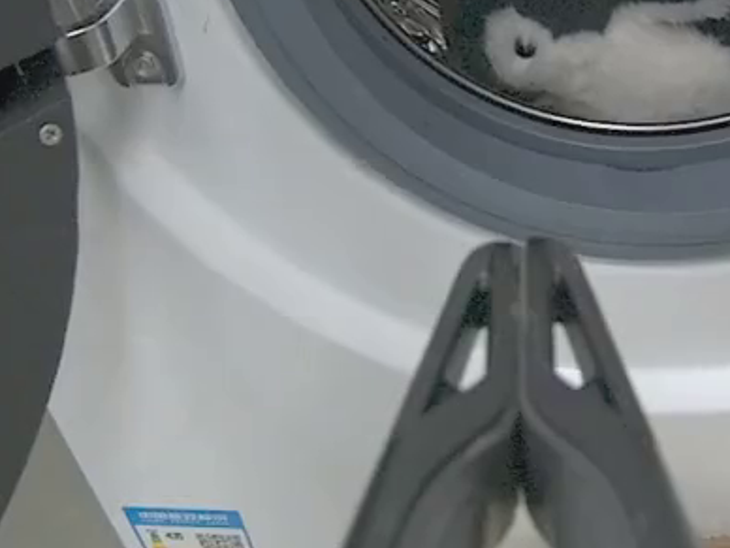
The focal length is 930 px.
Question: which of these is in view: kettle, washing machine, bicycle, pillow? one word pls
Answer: Washer

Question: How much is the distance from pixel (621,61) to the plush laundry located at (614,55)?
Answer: 0.6 cm.

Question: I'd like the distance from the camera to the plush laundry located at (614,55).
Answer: 51.6 cm.

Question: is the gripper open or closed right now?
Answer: The gripper is closed, with its fingertips together.

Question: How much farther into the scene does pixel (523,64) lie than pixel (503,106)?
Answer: 7.2 cm.

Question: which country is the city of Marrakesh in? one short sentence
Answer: Marrakesh is in Morocco.

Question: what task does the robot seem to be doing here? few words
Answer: Loading or unloading laundry

